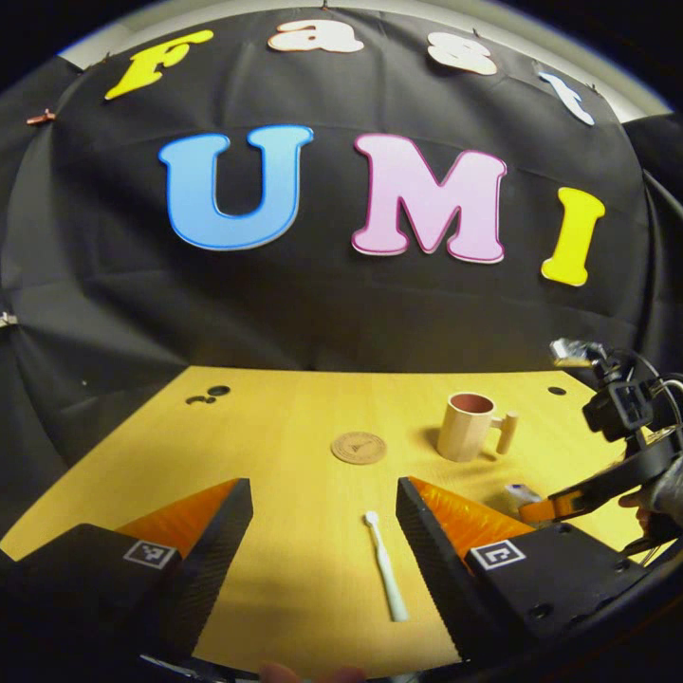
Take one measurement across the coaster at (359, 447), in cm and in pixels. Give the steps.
True span ≈ 9.1 cm
Edge pixels: (331, 445), (386, 450)
Span in the image = sqrt((386 - 331)^2 + (450 - 445)^2) = 55 px
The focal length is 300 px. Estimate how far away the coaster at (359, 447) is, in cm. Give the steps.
Distance from the camera = focal length * true span / span in the image = 300 * 9.1 / 55 = 49.6 cm
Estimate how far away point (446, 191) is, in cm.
53.1
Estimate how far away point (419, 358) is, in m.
0.740
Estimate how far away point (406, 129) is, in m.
0.471
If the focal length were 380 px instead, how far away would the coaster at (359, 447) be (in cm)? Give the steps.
Distance from the camera = focal length * true span / span in the image = 380 * 9.1 / 55 = 62.9 cm
